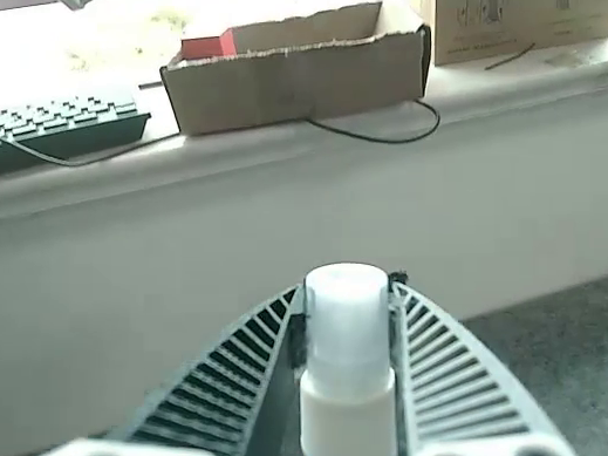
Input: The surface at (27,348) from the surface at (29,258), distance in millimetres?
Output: That's roughly 86 mm.
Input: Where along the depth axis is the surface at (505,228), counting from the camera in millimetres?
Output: Roughly 539 mm.
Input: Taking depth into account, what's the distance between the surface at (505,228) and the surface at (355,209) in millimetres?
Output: My estimate is 172 mm.
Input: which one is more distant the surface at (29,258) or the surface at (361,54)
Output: That would be the surface at (29,258).
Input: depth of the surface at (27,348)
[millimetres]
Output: Somewhere near 458 mm.
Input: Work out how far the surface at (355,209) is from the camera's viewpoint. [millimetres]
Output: Around 482 mm.
